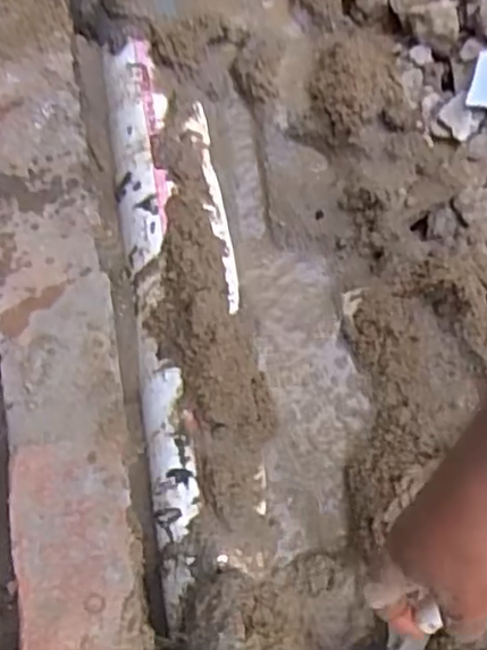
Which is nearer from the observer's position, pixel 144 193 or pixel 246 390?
pixel 246 390

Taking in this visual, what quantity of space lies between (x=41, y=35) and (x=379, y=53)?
0.345 meters

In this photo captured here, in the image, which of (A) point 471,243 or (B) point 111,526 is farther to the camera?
(A) point 471,243

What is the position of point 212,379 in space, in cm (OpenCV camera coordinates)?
(-2.8, 4.7, 67.1)

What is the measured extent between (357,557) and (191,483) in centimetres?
15.3

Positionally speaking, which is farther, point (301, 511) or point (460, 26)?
point (460, 26)

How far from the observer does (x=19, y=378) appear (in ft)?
1.992

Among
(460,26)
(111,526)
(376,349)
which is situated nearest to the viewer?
(111,526)

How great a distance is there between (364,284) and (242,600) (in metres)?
0.319

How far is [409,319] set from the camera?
0.724m

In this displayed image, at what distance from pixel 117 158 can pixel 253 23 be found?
0.709ft

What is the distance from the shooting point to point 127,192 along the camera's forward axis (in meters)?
0.777

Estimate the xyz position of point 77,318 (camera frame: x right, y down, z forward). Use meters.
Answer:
(-0.139, -0.006, 0.631)

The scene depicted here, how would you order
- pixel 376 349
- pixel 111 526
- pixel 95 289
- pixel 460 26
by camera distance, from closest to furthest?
pixel 111 526, pixel 95 289, pixel 376 349, pixel 460 26

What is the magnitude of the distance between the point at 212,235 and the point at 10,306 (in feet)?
0.704

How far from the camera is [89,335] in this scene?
629 mm

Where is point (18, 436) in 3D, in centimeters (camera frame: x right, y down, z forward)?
(-17.8, 8.8, 59.1)

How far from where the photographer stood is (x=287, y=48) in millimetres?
851

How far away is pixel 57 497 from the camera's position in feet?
1.889

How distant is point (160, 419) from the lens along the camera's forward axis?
2.303ft

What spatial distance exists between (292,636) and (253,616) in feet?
0.108

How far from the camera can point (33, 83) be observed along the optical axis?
28.22 inches

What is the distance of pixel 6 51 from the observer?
2.389 feet
